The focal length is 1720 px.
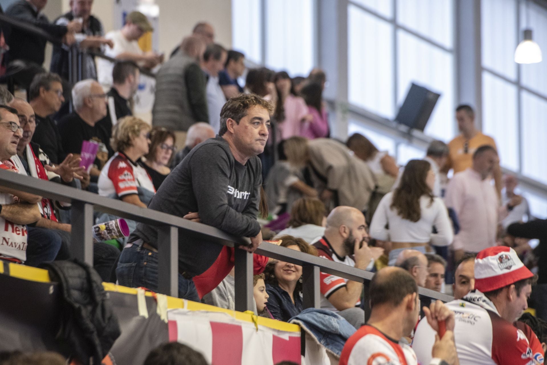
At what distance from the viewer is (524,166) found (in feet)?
120

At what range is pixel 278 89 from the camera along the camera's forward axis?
19344 mm

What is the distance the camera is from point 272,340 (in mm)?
7980

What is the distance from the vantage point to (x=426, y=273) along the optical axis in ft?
39.3

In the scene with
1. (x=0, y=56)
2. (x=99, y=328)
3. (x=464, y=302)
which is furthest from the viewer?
(x=0, y=56)

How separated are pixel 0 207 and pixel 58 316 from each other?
1.27m

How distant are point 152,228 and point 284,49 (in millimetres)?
21426

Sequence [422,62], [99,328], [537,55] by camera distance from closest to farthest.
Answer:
[99,328] → [537,55] → [422,62]

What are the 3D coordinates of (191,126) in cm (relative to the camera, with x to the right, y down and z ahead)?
(-67, -46, 1409)

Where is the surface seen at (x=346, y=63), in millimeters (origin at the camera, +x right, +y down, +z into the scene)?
(1280, -2071, 29953)

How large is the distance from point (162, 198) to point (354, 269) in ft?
5.39

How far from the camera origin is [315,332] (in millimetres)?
8320

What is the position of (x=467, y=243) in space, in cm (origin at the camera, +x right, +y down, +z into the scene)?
(196, 62, 1734)

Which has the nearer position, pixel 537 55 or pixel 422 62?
pixel 537 55

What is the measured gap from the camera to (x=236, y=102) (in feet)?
25.7

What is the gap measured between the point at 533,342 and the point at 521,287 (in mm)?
402

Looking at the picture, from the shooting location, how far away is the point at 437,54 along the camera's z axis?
113 feet

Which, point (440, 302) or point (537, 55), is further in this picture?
point (537, 55)

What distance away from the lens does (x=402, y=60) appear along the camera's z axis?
32812 millimetres

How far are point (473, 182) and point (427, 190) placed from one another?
13.6ft

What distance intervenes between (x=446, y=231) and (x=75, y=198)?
7.87 m

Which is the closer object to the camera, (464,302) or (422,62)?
(464,302)

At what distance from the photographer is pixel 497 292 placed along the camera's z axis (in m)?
8.40
